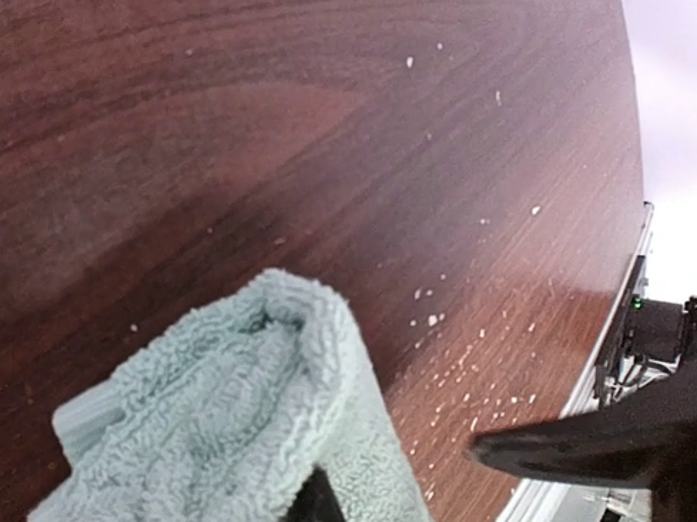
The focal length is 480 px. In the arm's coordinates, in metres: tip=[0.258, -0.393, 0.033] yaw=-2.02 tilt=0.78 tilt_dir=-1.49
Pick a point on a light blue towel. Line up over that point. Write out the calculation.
Light blue towel: pixel (194, 448)
Where the gripper would land: (226, 446)
Offset right in the picture: about -0.023 m
Offset up in the picture: about 0.018 m
Picture right, in the arm's axes = (cos(yaw), sin(yaw)) = (cos(-2.02), sin(-2.02)) = (-0.434, -0.901)
Picture up, in the arm's axes = (-sin(yaw), cos(yaw)) = (0.901, -0.434)
Move = offset right * picture right + offset up * picture up = -0.023 * (-0.434, -0.901) + 0.018 * (0.901, -0.434) = (0.026, 0.013) m
New position = tip + move = (0.258, -0.393) + (0.026, 0.013) = (0.284, -0.380) m
Distance to move = sqrt(0.026^2 + 0.013^2) = 0.029 m
Already lined up (within 0.02 m)? 0.029 >= 0.02, so no
